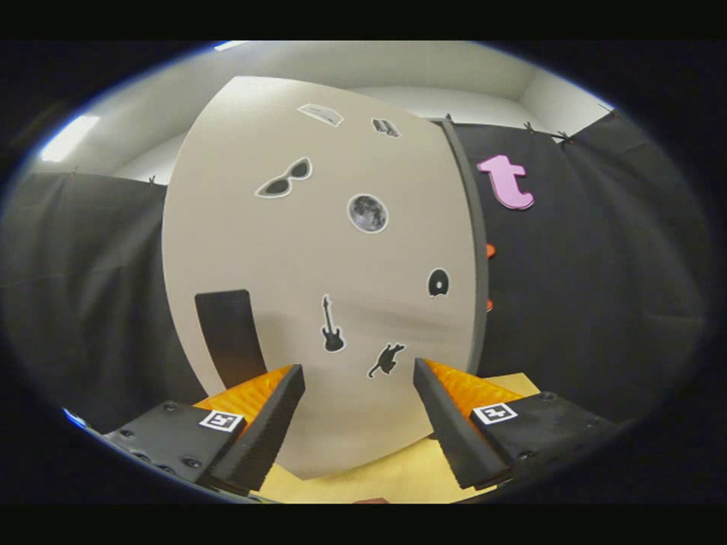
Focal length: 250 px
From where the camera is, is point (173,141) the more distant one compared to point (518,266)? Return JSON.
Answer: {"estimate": true}
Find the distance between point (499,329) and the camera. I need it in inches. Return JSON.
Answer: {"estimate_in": 30.2}
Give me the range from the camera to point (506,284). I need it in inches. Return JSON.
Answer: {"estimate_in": 29.8}
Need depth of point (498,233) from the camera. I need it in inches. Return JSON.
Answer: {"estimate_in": 29.8}
